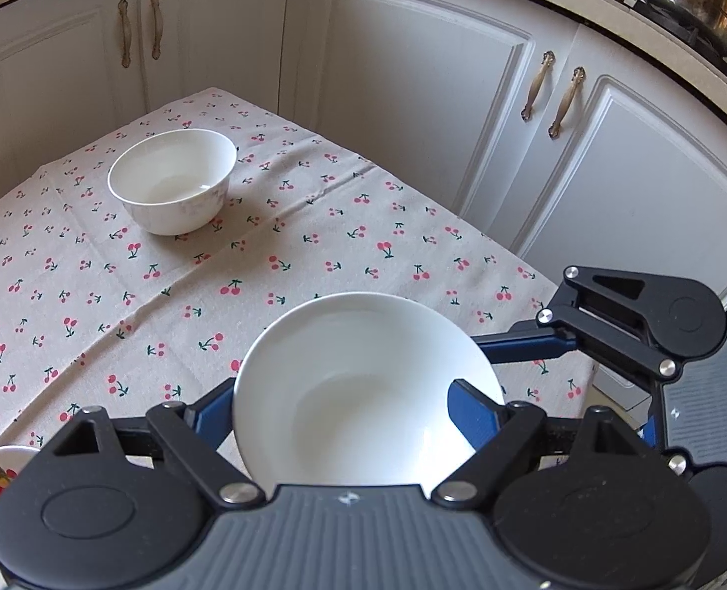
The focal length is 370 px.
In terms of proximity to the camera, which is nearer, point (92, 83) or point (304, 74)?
point (92, 83)

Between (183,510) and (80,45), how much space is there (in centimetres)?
71.6

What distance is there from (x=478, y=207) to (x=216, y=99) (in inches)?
21.33

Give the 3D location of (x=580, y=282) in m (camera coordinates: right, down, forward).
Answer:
(0.100, -0.006, 0.150)

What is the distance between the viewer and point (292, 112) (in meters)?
0.888

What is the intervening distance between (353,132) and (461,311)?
678 mm

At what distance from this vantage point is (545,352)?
6.00 inches

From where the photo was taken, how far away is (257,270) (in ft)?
0.883

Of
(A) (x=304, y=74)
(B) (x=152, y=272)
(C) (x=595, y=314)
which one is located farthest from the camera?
(A) (x=304, y=74)

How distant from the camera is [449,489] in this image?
2.33 inches

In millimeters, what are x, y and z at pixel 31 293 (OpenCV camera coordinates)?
(-274, -2, 215)

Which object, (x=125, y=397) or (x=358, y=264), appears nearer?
(x=125, y=397)

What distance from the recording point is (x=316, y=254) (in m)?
0.288

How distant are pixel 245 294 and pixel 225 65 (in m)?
0.697

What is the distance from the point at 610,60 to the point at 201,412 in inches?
25.73

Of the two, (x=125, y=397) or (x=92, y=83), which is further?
(x=92, y=83)

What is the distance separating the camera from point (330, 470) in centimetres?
14.4

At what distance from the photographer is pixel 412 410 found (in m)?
0.165

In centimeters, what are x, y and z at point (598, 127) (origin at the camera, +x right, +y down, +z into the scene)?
(38.8, -27.3, 47.4)

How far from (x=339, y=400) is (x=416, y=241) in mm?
187

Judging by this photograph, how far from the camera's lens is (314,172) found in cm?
35.4

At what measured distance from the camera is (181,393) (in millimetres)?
202

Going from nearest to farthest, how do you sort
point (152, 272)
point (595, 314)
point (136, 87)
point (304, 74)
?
1. point (595, 314)
2. point (152, 272)
3. point (136, 87)
4. point (304, 74)
